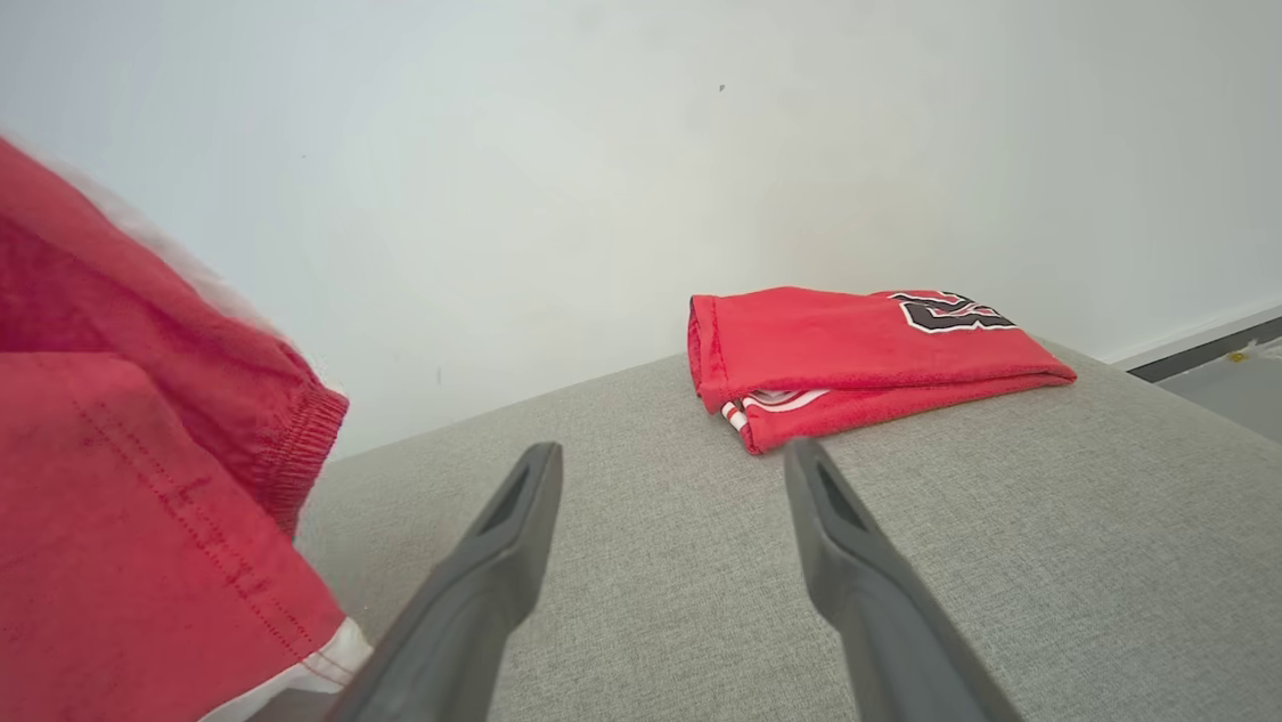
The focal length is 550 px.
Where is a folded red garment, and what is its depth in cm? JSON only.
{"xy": [864, 342], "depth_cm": 35.7}
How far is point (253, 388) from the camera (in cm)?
19.8
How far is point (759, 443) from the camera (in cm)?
30.5
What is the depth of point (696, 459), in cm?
32.6
